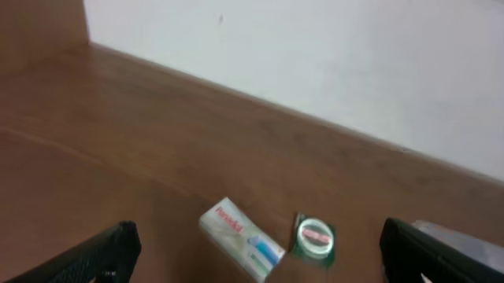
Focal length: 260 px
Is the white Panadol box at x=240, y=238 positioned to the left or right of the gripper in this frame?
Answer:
left
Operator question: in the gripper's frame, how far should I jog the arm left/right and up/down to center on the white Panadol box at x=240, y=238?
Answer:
0.018 m left; 0.204 m down
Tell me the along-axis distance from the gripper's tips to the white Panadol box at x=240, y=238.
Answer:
0.188 m
